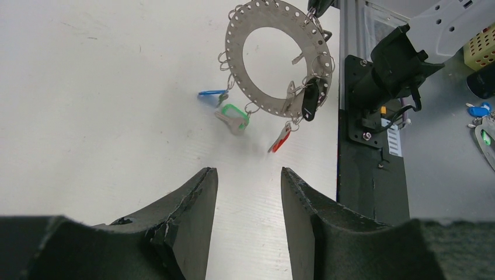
**Estimate the distance from the camera to the silver key seen at (234,122). A rough figure will do.**
It's about 385 mm away.

**Which way should I jog the tool to line it up with the silver key seen at (234,122), left or right?**
My answer: left.

